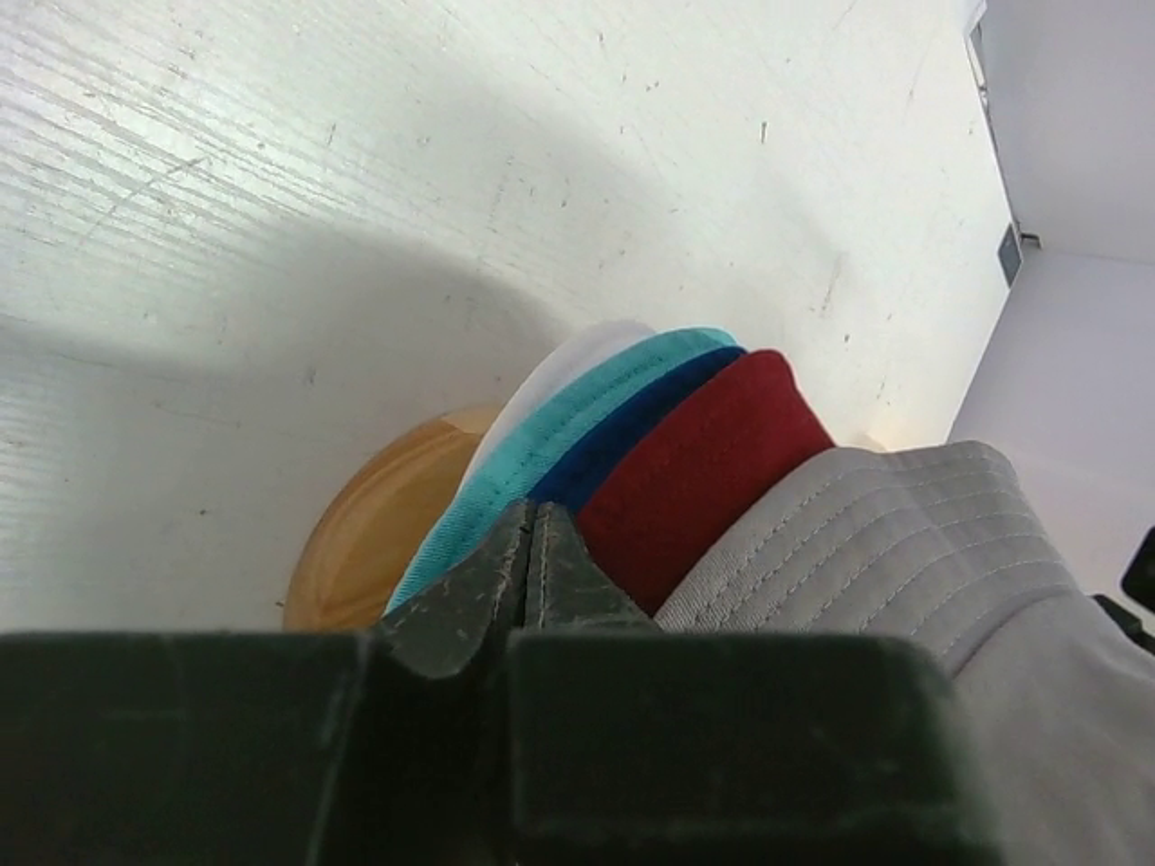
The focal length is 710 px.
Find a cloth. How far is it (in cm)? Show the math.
Position in the image: (744, 428)
Edge pixels: (658, 427), (741, 515)
Apparent size = √((741 - 658)² + (515 - 427)²) = 121 px
True size ≈ 2.6 cm
Depth = focal length × true size / apparent size = 710 × 2.6 / 121 = 15.3 cm
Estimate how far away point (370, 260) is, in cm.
22.9
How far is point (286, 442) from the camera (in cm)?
22.9
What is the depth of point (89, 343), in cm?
18.1
